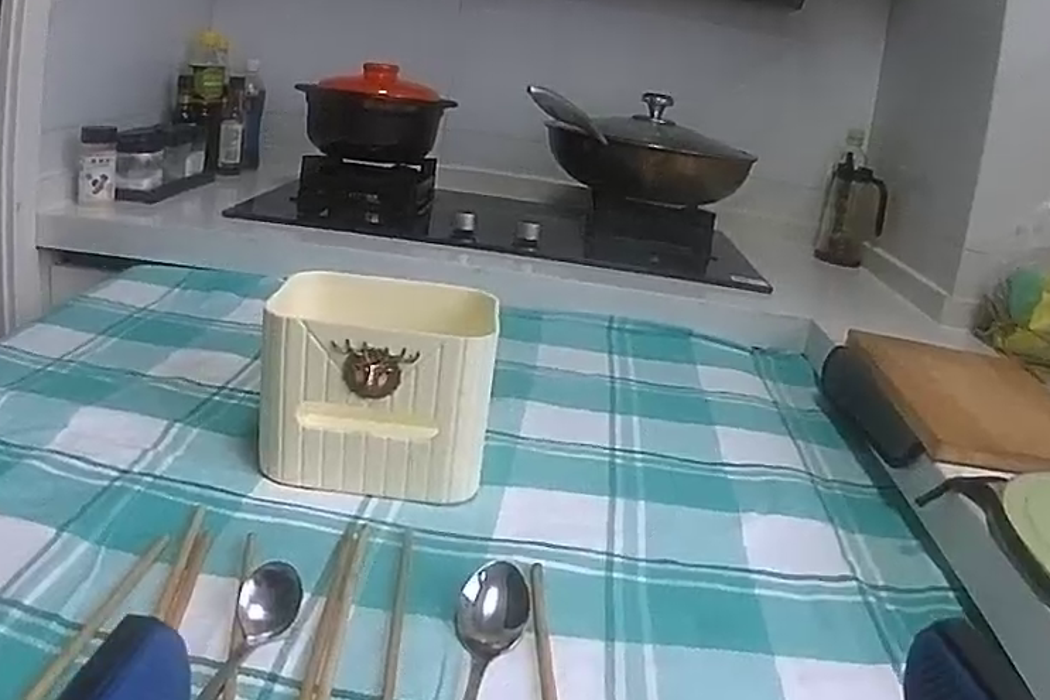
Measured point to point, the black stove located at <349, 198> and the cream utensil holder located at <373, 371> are 759 mm apart.
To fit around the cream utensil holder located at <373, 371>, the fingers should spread 156 mm.
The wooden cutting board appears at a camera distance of 720 mm.
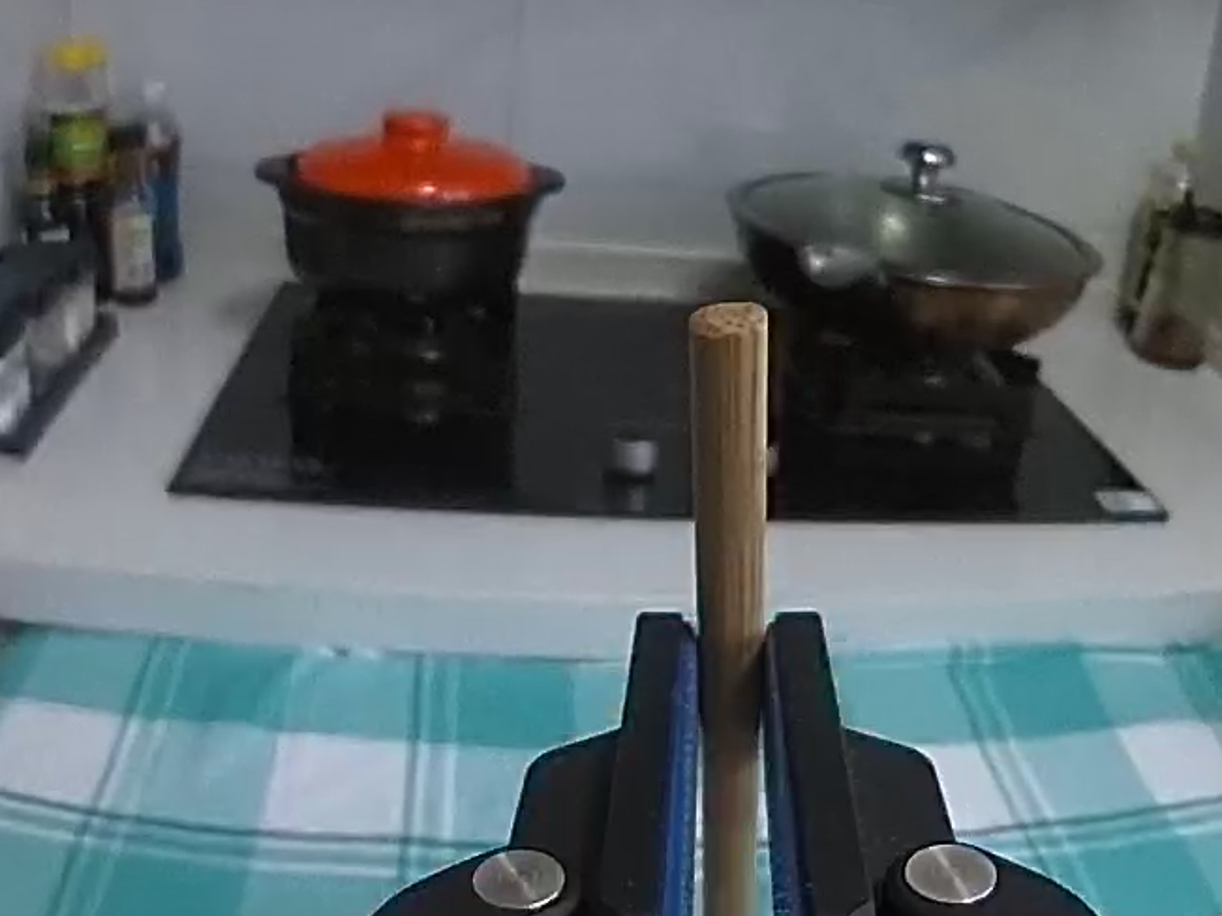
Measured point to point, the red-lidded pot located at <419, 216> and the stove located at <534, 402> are 184 mm apart.
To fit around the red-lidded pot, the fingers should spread 196 mm.
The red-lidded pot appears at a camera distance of 830 mm.
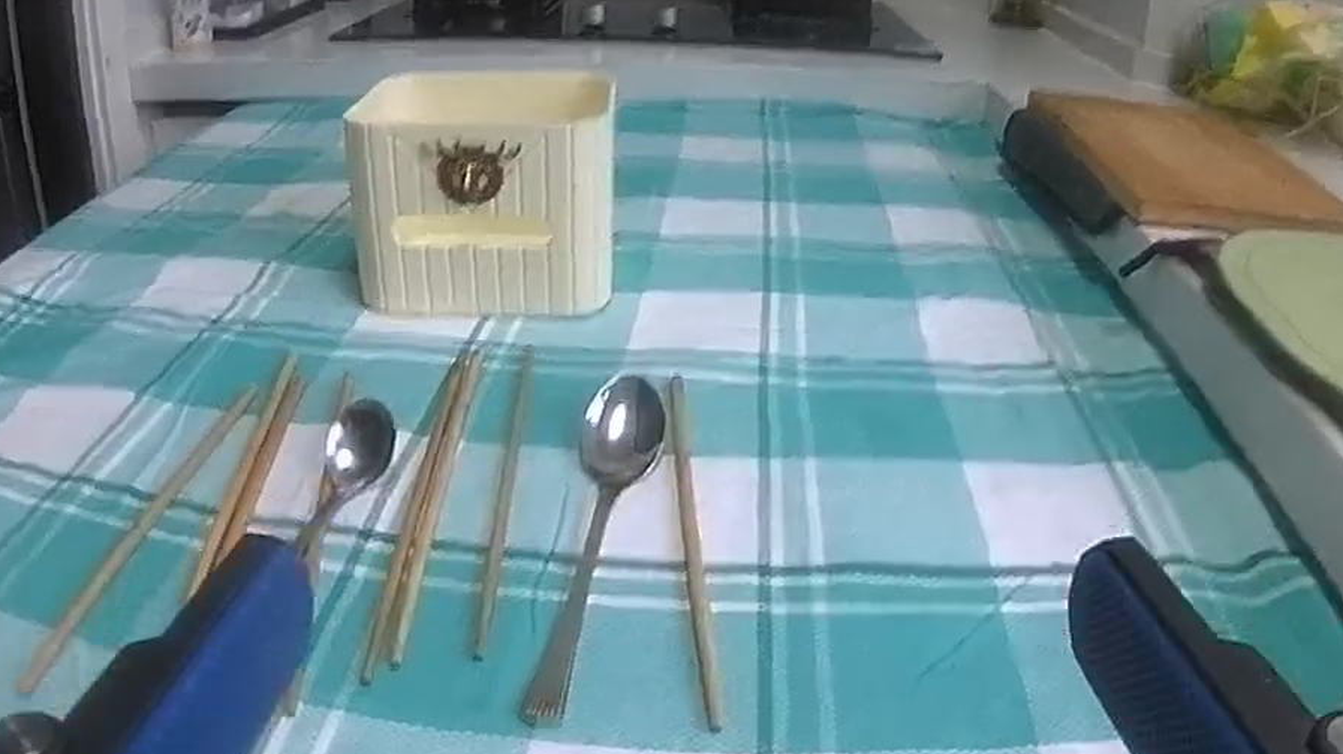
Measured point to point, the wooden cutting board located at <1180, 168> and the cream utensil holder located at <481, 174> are 513 mm apart.
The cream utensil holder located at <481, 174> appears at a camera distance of 516 mm.
